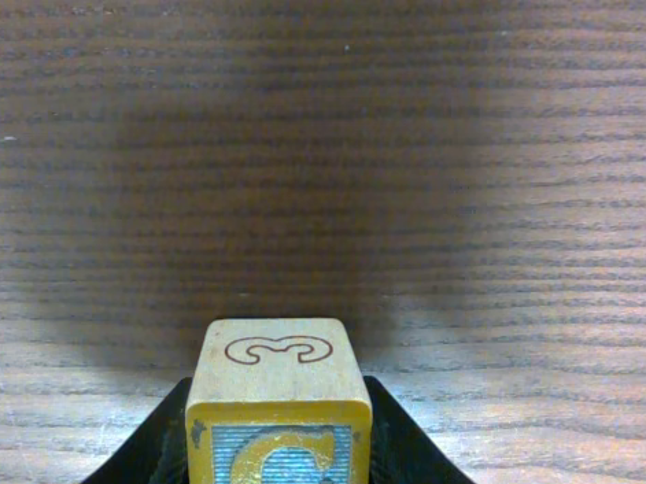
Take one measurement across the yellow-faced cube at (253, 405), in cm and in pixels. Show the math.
Real size ≈ 2.9 cm
Opposite edges: (187, 405), (369, 405)
Size in the image = 369 - 187 = 182 px
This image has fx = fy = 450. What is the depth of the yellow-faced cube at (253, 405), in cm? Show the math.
Depth = focal length × real size / size in the image = 450 × 2.9 / 182 = 7.2 cm
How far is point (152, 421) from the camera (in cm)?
7.3
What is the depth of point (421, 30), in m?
0.087
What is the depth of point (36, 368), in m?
0.102
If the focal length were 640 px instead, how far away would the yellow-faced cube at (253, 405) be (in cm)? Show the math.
Depth = focal length × real size / size in the image = 640 × 2.9 / 182 = 10.2 cm
